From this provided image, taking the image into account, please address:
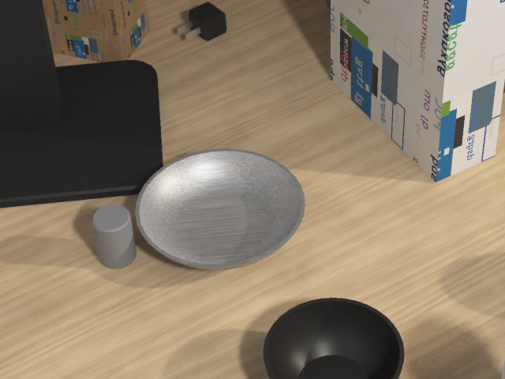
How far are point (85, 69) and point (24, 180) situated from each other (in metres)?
0.146

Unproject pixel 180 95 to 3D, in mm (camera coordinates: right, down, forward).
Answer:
(-63, -82, 1031)

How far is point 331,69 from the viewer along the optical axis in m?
1.029

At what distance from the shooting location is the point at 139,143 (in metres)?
0.973

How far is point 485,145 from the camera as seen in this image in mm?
940

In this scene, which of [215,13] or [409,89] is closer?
[409,89]

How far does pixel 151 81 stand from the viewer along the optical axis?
1.032 meters

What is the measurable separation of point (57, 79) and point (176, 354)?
326mm

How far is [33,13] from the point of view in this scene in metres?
0.921

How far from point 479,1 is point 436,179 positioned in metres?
0.161

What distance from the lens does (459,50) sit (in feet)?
2.801

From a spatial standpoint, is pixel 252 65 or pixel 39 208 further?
pixel 252 65

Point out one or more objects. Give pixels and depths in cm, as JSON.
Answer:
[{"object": "cylinder", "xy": [114, 236], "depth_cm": 85.9}]

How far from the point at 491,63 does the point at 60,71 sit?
0.387 m

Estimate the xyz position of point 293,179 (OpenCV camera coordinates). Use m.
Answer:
(0.032, -0.008, 0.907)

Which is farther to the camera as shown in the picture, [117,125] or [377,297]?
[117,125]

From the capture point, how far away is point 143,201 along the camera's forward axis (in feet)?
2.954

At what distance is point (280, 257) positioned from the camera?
2.906 ft
